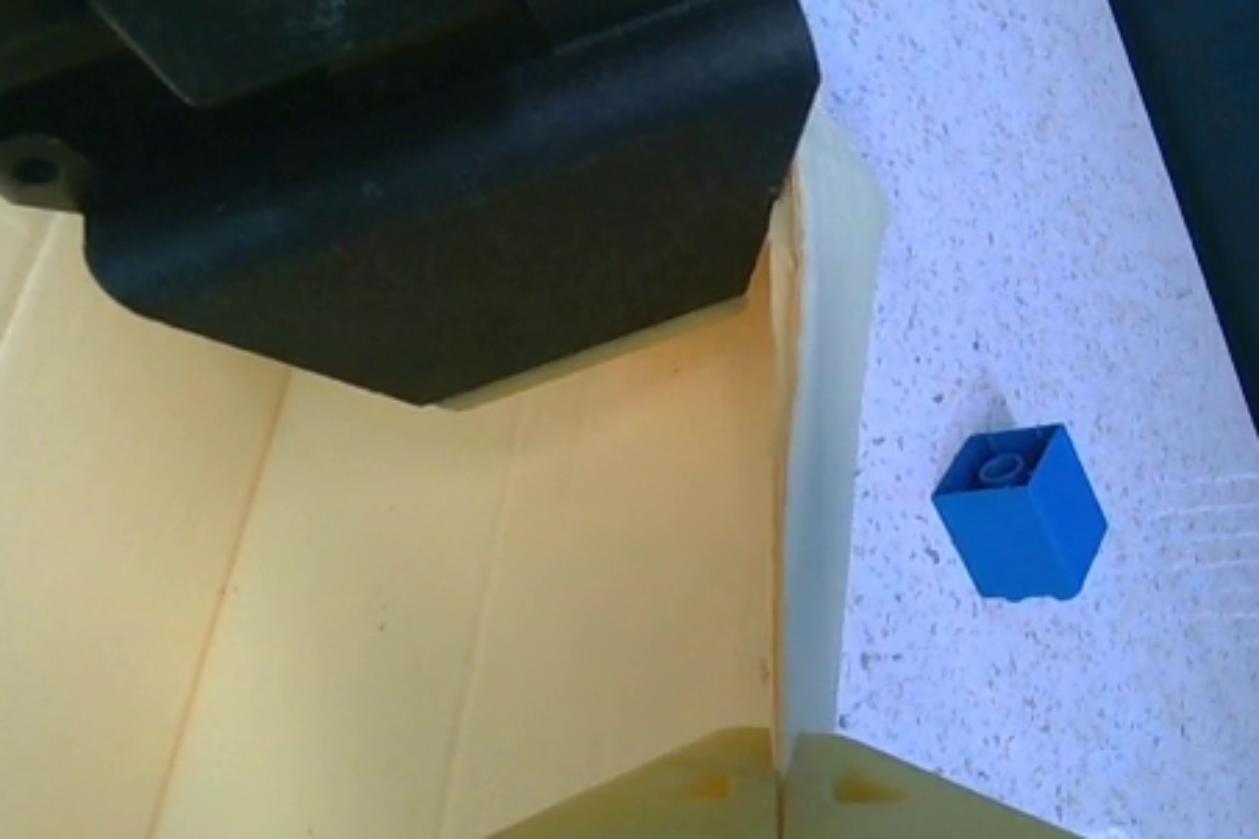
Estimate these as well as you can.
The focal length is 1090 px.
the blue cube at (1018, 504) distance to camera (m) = 0.298
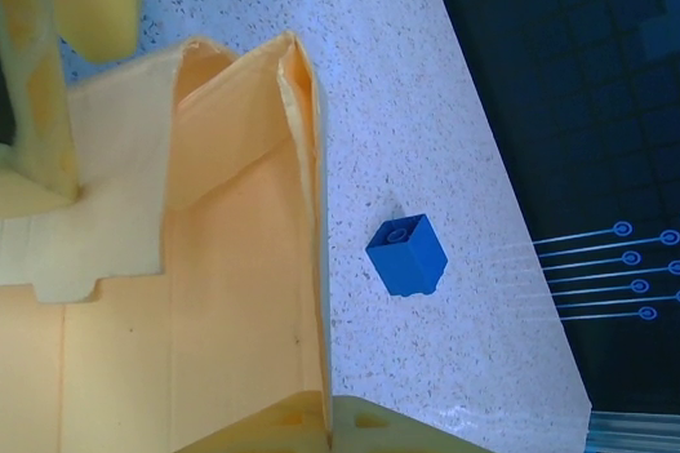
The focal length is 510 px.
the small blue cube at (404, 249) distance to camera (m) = 0.302
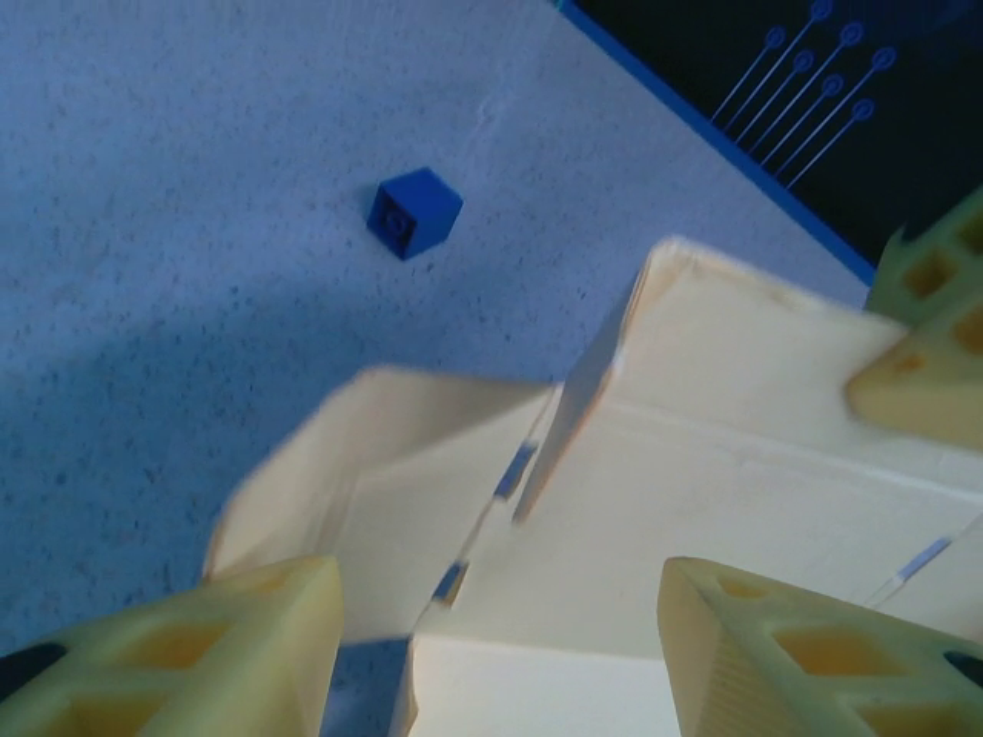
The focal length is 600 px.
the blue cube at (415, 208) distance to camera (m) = 0.323
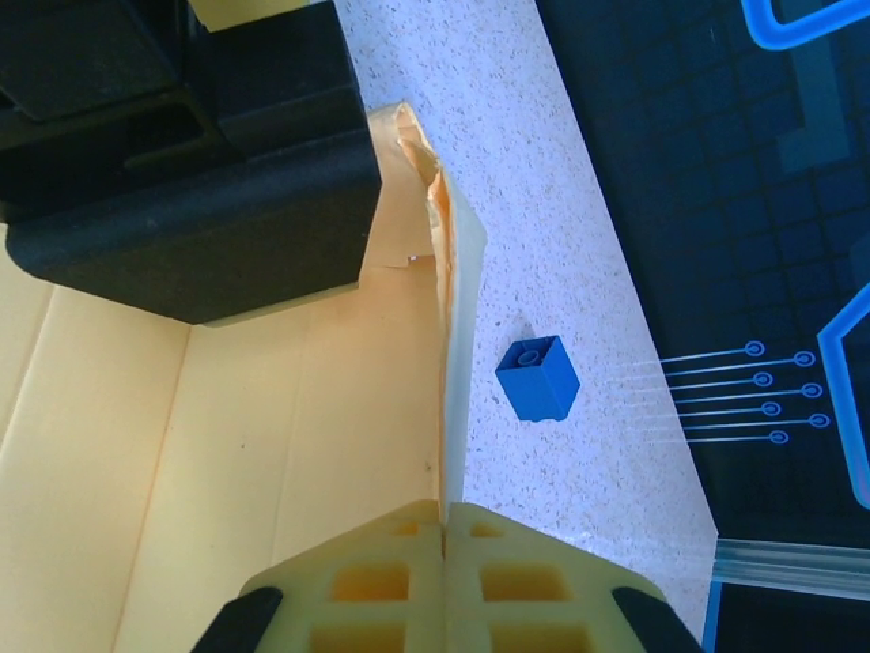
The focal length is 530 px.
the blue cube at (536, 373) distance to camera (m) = 0.300
